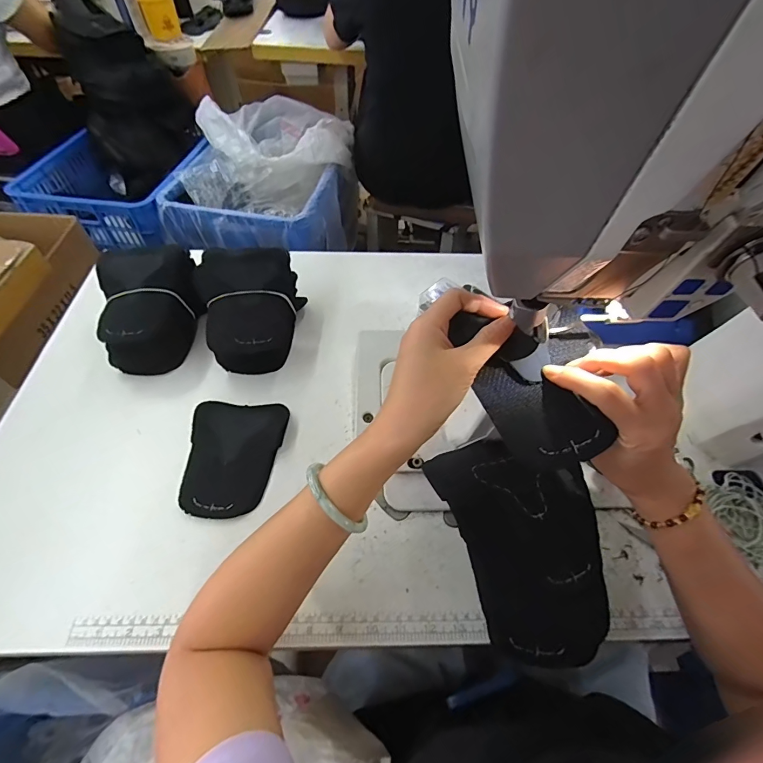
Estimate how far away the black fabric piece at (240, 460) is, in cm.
45.8
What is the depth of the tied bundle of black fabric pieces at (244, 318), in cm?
53.0
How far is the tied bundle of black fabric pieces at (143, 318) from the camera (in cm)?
52.2
